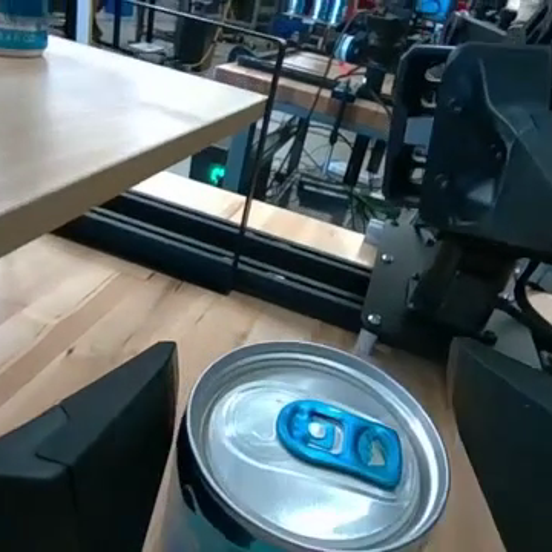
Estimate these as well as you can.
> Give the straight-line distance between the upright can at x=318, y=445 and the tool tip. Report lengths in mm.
Around 21 mm
